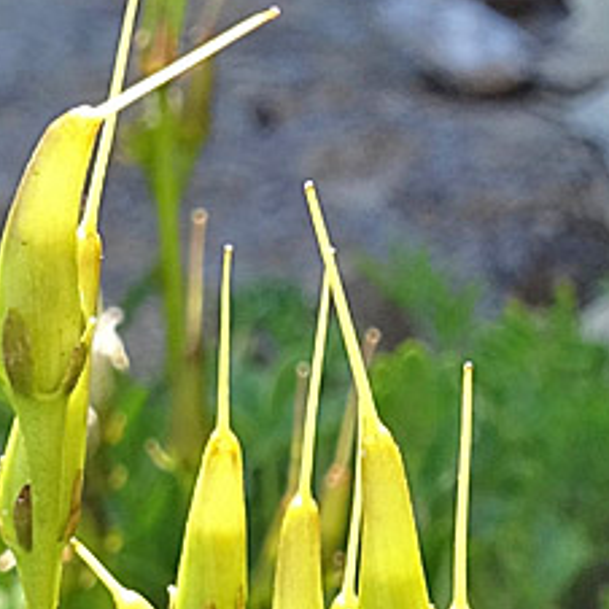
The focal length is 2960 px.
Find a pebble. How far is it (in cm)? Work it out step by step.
Location: (459, 41)
Edge pixels: (378, 4), (529, 76)
Apparent span = √((529 - 378)² + (76 - 4)²) = 167 px
Physical span ≈ 2.5 cm
Depth = focal length × physical span / apparent span = 2960 × 2.5 / 167 = 44.3 cm
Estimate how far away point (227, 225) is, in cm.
35.8
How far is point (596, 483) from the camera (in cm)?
26.8
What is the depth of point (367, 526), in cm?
15.6
